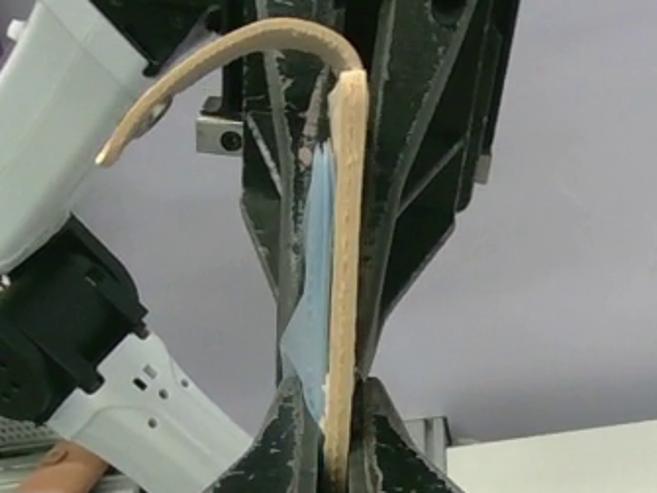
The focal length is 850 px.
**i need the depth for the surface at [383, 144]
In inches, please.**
7 in.

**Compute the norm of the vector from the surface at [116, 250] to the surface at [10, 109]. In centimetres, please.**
40 cm.

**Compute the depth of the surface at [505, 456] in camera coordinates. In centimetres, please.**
75 cm.

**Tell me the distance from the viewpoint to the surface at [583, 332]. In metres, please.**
0.76 m.

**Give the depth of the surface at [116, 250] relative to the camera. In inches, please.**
30 in.

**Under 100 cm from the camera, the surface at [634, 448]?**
Yep.

